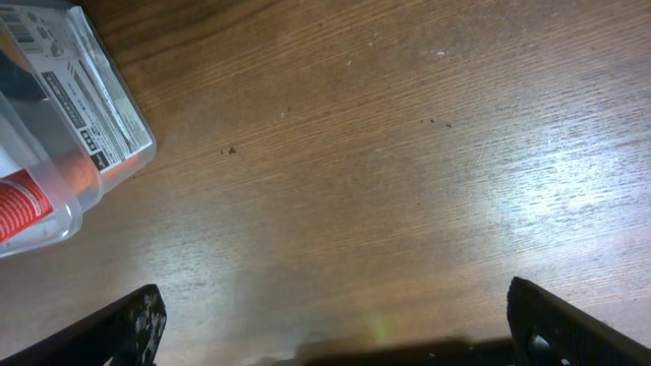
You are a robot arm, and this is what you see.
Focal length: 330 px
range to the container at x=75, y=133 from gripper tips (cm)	17.0
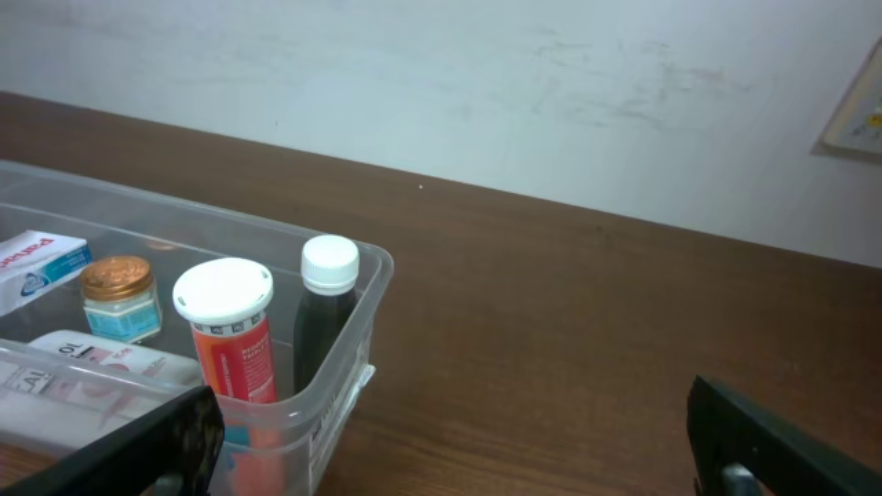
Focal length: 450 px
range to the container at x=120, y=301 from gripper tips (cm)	27.4
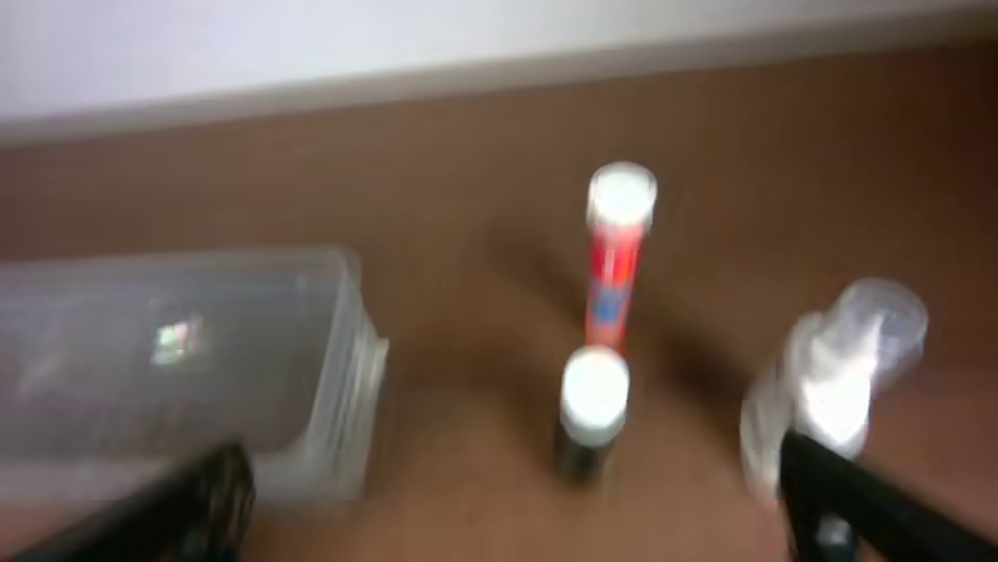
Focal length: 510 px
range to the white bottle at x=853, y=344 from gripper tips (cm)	19.4
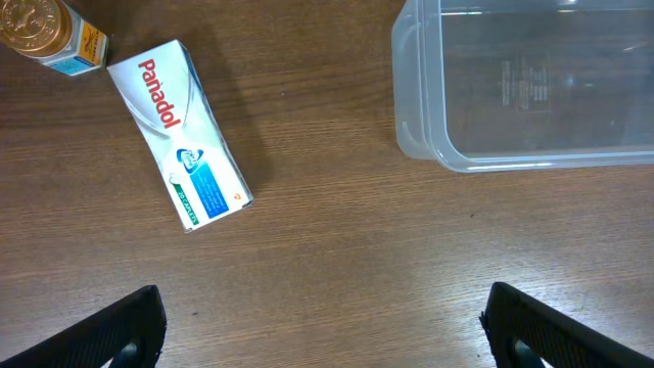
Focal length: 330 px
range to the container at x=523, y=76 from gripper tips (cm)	27.1
